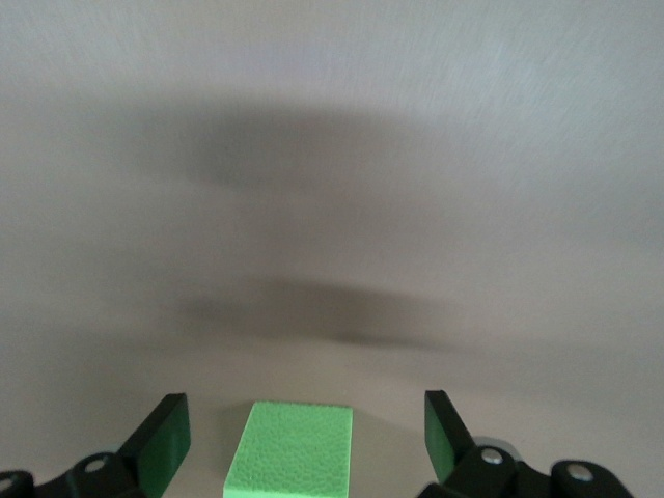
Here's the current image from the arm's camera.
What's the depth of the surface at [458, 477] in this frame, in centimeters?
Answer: 9.4
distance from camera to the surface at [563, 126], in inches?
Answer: 6.8
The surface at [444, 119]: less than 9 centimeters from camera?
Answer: No
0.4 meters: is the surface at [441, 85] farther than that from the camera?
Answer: No
